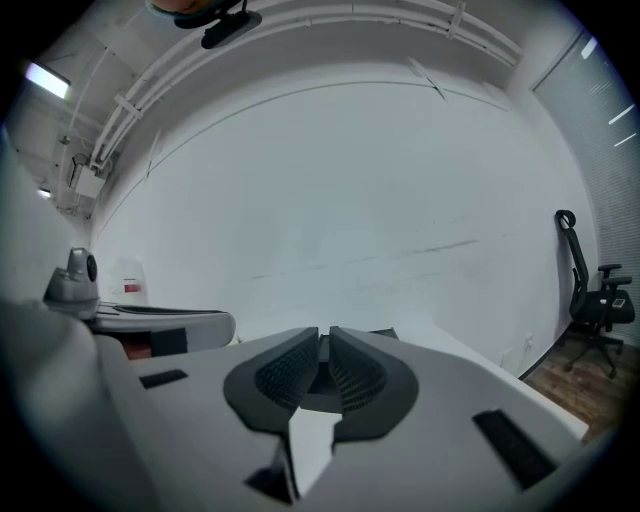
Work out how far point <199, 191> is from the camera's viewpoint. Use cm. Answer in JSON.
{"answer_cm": 66.9}

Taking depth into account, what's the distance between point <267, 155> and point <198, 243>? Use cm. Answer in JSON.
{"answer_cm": 55.6}

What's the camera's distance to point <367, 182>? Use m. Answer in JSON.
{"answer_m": 0.559}

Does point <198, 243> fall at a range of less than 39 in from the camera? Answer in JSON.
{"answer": true}

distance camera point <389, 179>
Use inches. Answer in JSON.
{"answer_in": 21.6}

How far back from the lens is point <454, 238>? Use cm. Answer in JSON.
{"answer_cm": 49.9}

